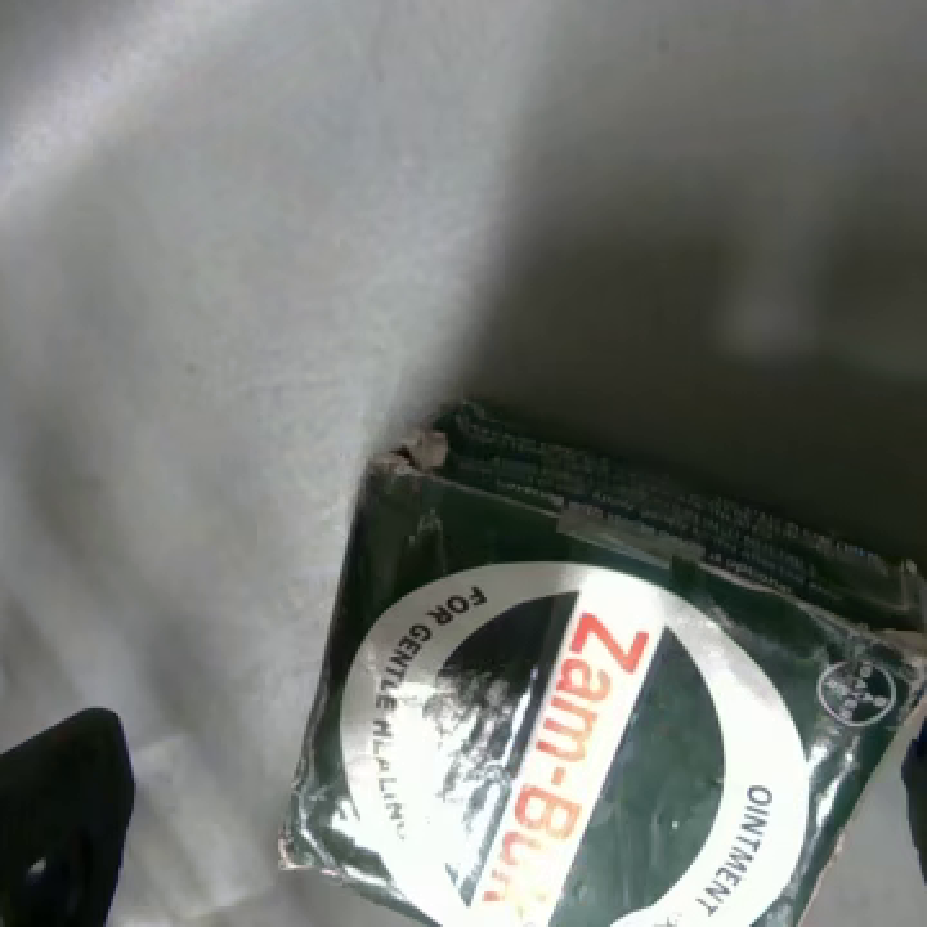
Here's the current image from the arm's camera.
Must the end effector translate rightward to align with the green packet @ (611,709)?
Yes.
